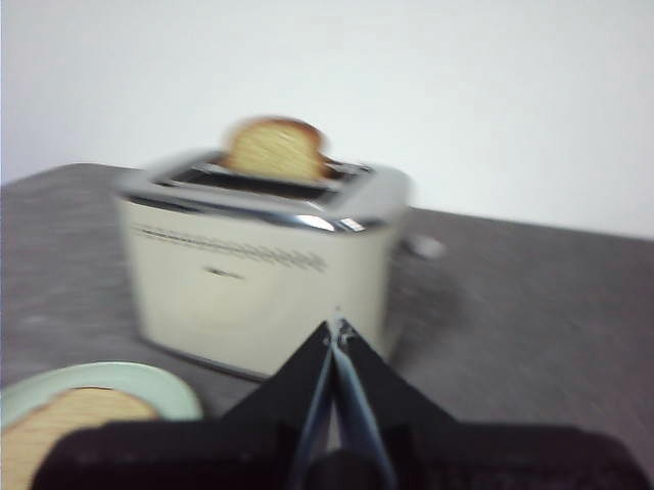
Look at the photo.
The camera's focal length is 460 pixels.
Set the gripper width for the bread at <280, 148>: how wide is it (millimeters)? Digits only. 52
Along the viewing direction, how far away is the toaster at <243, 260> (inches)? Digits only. 14.2
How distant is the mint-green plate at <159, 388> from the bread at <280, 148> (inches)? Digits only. 9.2
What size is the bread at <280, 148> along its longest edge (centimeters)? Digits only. 8.5
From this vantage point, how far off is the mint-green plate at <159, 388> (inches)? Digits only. 15.7
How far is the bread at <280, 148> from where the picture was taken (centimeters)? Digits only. 41.2
